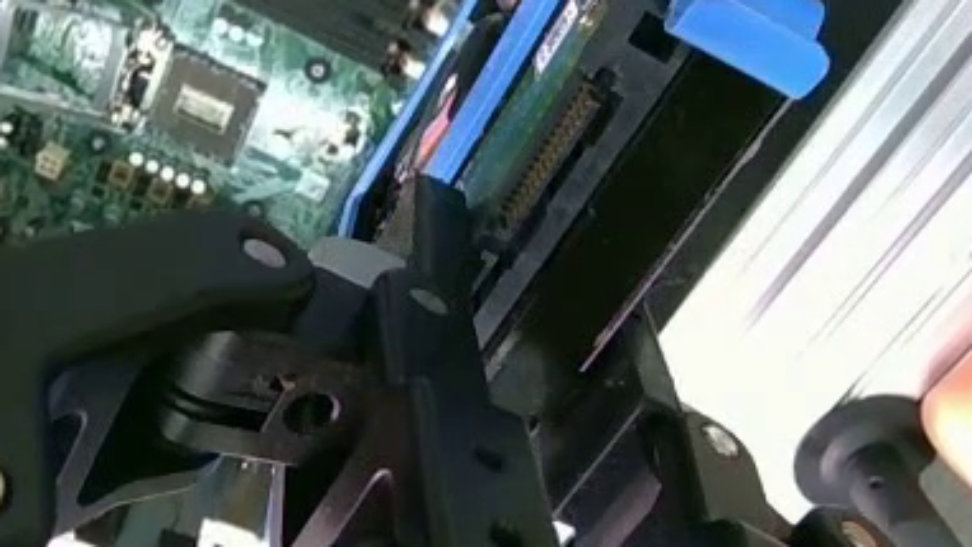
If the processor chip @ (204, 108) marks the destination, how far should the motherboard @ (189, 47) travel left/right, up/down and forward/back as the camera sees it? Give it in centimetres. Round it. Use signs: + is right and down and forward. Answer: [0, 2, 2]
Is a finger opening of 5.3 centimetres wide enough for the processor chip? Answer: yes
